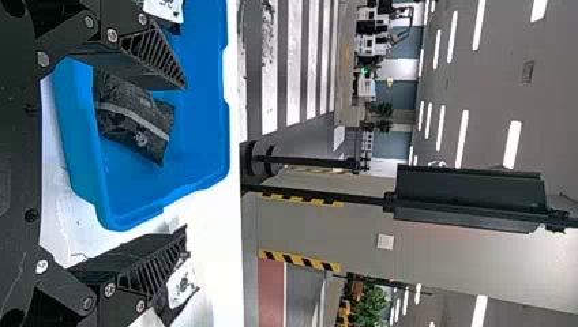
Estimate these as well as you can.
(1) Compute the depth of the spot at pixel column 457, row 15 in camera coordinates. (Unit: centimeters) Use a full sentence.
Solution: The distance from the camera to the spot at pixel column 457, row 15 is 748.3 cm.
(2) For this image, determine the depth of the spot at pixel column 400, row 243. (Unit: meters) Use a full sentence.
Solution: The camera sees the spot at pixel column 400, row 243 at a depth of 2.432 m.
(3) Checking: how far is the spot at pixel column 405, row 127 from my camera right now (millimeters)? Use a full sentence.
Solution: The spot at pixel column 405, row 127 has a depth from the camera of 12803 mm.
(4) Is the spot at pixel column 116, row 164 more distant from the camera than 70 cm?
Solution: nope
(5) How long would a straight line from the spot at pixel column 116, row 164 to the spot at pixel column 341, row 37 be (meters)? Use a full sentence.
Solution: Going straight from the spot at pixel column 116, row 164 to the spot at pixel column 341, row 37 covers 7.073 m.
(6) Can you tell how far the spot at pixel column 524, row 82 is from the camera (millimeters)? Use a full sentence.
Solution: The camera sees the spot at pixel column 524, row 82 at a depth of 3631 mm.
